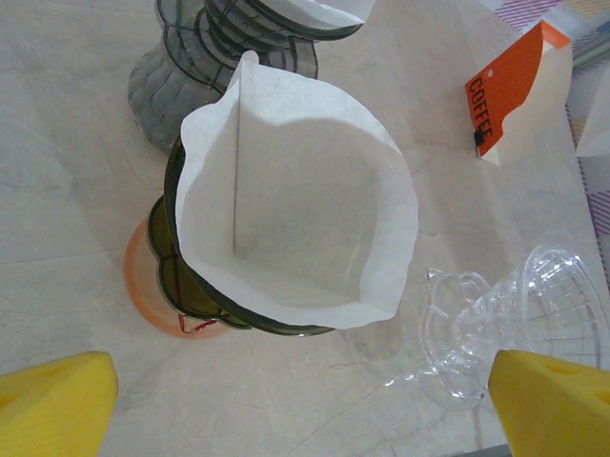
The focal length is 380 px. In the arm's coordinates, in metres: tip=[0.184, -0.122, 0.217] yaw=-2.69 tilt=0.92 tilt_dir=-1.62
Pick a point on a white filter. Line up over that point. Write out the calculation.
White filter: at (295, 219)
Where the gripper would land: (145, 361)
Error right in the picture ≈ 0.043 m
Error up in the picture ≈ 0.071 m
Picture right, in the arm's axes = (cos(yaw), sin(yaw)) = (cos(-2.69), sin(-2.69)) = (-0.900, -0.436)
Picture up, in the arm's axes = (-sin(yaw), cos(yaw)) = (0.436, -0.900)
Move = error right × picture right + error up × picture up = 0.043 × (-0.900, -0.436) + 0.071 × (0.436, -0.900) = (-0.008, -0.083) m
New position = tip + move = (0.184, -0.122) + (-0.008, -0.083) = (0.176, -0.205) m
Length of the move = √((-0.008)² + (-0.083)²) = 0.083 m
Lined up before the move (within 0.02 m)? 0.083 ≥ 0.02, so no
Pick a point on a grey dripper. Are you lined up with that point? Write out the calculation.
Grey dripper: at (176, 68)
Where the gripper would land: (145, 361)
Error right in the picture ≈ -0.019 m (measured in the arm's xy plane; from this camera angle, the point appears right of the landing spot)
Error up in the picture ≈ 0.164 m
Picture right, in the arm's axes = (cos(yaw), sin(yaw)) = (cos(-2.69), sin(-2.69)) = (-0.900, -0.436)
Picture up, in the arm's axes = (-sin(yaw), cos(yaw)) = (0.436, -0.900)
Move = error right × picture right + error up × picture up = -0.019 × (-0.900, -0.436) + 0.164 × (0.436, -0.900) = (0.089, -0.139) m
New position = tip + move = (0.184, -0.122) + (0.089, -0.139) = (0.273, -0.261) m
Length of the move = √(0.089² + (-0.139)²) = 0.165 m
Lined up (within 0.02 m)? 0.165 ≥ 0.02, so no
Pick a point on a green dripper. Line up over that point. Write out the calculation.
Green dripper: at (191, 300)
Where the gripper would land: (145, 361)
Error right in the picture ≈ 0.003 m
Error up in the picture ≈ 0.031 m
Picture right, in the arm's axes = (cos(yaw), sin(yaw)) = (cos(-2.69), sin(-2.69)) = (-0.900, -0.436)
Picture up, in the arm's axes = (-sin(yaw), cos(yaw)) = (0.436, -0.900)
Move = error right × picture right + error up × picture up = 0.003 × (-0.900, -0.436) + 0.031 × (0.436, -0.900) = (0.011, -0.029) m
New position = tip + move = (0.184, -0.122) + (0.011, -0.029) = (0.195, -0.151) m
Length of the move = √(0.011² + (-0.029)²) = 0.031 m
Lined up before the move (within 0.02 m)? 0.031 ≥ 0.02, so no
